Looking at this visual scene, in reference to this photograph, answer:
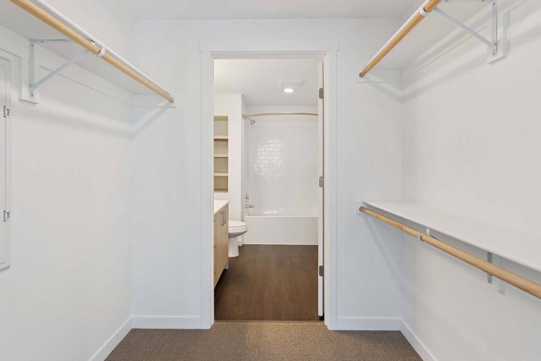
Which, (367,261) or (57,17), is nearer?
(57,17)

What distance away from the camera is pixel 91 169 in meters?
1.69

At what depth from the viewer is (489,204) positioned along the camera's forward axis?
1.29 m

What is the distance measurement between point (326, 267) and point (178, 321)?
114 centimetres

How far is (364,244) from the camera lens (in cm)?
218

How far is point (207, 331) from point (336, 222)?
1.20m

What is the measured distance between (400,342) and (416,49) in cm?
185

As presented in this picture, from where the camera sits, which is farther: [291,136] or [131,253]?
[291,136]

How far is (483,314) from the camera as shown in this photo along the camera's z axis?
4.34 ft

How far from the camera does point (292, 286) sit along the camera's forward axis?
304cm

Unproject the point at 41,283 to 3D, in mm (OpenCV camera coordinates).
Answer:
(-1012, 455, 1325)

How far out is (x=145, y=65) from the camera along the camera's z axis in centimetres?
216

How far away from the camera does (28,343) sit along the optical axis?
1.25m

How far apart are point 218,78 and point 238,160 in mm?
1366

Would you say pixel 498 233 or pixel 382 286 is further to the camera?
pixel 382 286

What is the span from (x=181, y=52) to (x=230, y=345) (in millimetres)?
2032

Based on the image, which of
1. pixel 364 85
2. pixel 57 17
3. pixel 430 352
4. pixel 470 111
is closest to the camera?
pixel 57 17

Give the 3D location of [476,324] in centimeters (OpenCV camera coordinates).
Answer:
(92, 64, 137)

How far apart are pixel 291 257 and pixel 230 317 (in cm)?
172

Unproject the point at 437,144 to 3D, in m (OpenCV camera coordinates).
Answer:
(0.92, -0.20, 1.69)

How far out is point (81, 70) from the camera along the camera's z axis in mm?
1581

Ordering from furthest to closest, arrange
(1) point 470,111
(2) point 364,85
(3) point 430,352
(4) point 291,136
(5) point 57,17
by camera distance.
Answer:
(4) point 291,136 > (2) point 364,85 > (3) point 430,352 > (1) point 470,111 > (5) point 57,17

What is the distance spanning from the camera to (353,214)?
85.9 inches
